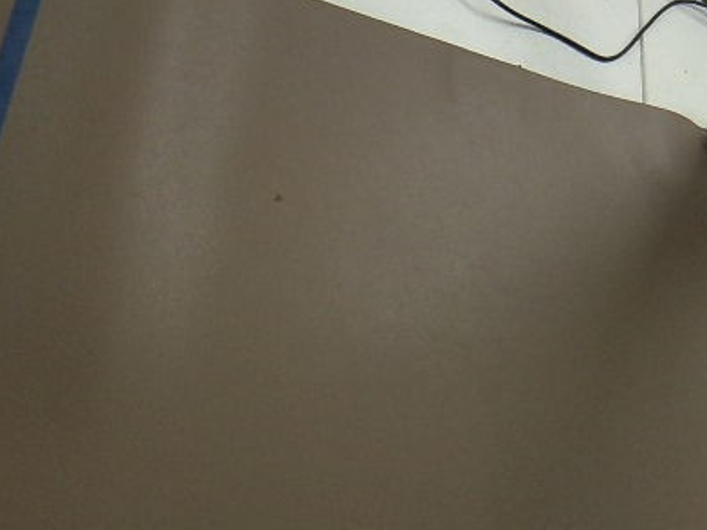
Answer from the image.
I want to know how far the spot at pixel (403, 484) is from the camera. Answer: The camera is 33.8 cm from the spot at pixel (403, 484).
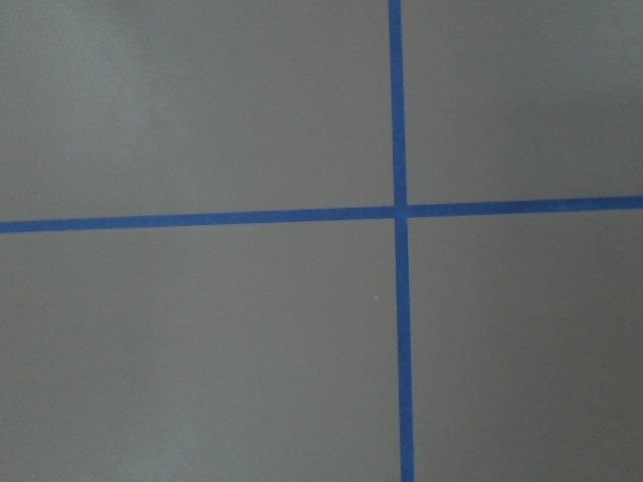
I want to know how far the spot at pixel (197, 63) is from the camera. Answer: The camera is 38.9 cm from the spot at pixel (197, 63).
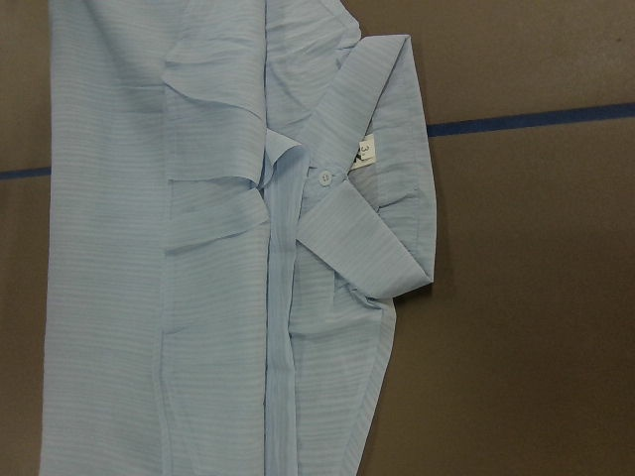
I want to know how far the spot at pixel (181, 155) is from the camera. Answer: The camera is 42.7 cm from the spot at pixel (181, 155).
